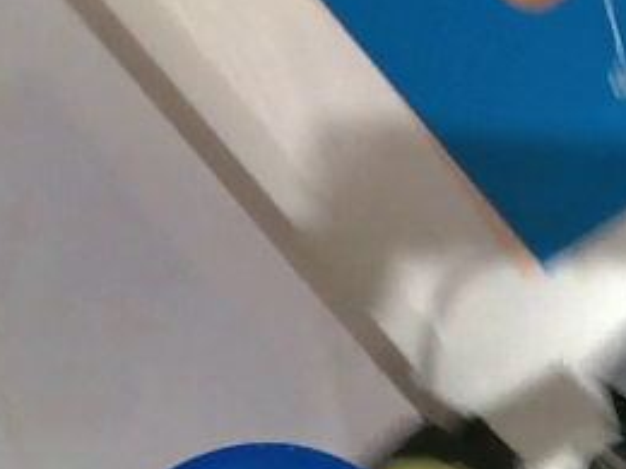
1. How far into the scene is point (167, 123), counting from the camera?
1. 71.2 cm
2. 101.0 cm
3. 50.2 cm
1
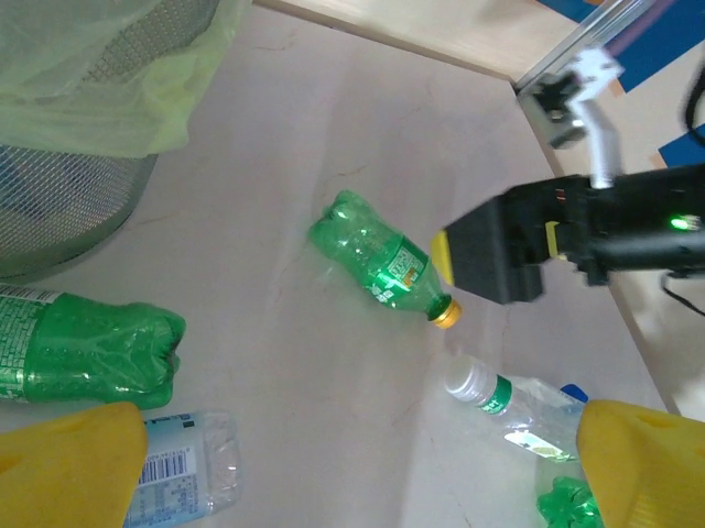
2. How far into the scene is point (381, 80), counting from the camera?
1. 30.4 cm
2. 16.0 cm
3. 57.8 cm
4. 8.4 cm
3
